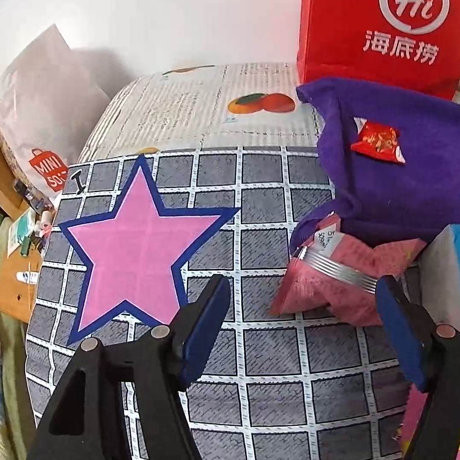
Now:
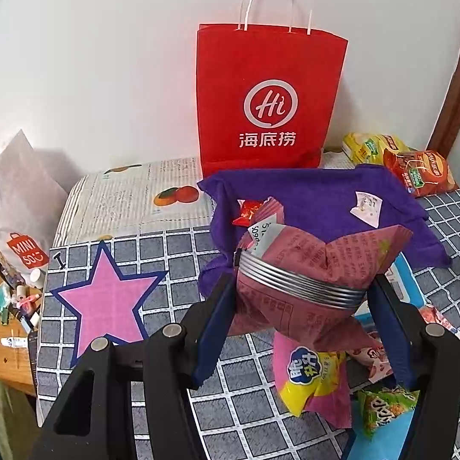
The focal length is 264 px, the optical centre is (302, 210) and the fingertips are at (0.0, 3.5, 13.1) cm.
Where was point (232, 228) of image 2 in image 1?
[348, 155]
